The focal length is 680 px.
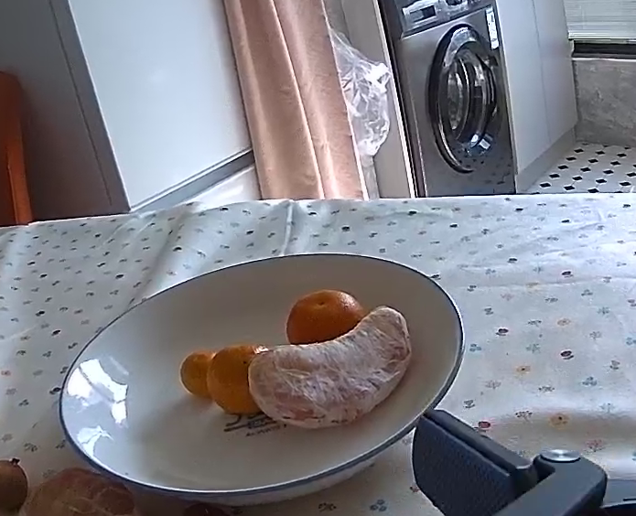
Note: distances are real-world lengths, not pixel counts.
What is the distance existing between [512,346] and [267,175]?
1092 millimetres

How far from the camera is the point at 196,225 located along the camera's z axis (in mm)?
588

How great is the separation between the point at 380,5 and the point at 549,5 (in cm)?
115.8

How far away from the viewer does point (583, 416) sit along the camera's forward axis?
300 mm

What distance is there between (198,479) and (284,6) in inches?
47.37

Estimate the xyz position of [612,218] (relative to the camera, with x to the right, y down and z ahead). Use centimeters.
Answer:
(22.8, -2.9, 48.9)

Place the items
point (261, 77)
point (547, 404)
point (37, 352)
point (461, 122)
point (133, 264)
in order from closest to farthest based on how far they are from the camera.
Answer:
point (547, 404), point (37, 352), point (133, 264), point (261, 77), point (461, 122)

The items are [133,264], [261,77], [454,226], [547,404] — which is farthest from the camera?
[261,77]

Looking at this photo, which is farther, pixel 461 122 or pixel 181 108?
pixel 461 122

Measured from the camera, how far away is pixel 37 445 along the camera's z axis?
0.353 m

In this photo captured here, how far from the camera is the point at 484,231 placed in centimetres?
51.0

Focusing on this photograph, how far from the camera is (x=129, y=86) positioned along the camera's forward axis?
1.162 meters

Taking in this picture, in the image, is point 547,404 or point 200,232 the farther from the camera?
point 200,232

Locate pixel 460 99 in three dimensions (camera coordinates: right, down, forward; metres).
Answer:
(0.435, -0.465, 1.971)

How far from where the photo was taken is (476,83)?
2.033 meters

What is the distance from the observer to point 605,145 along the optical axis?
2.716 metres

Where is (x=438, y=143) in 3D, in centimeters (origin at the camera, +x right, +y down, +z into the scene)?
(34.9, -32.2, 190.7)

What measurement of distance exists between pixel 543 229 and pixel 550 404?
0.679ft

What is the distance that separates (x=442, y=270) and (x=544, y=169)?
223.0 cm

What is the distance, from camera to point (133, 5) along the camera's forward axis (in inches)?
44.96

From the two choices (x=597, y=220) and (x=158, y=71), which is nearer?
(x=597, y=220)

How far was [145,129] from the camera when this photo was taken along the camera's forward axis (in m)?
1.202

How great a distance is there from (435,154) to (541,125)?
0.781 m
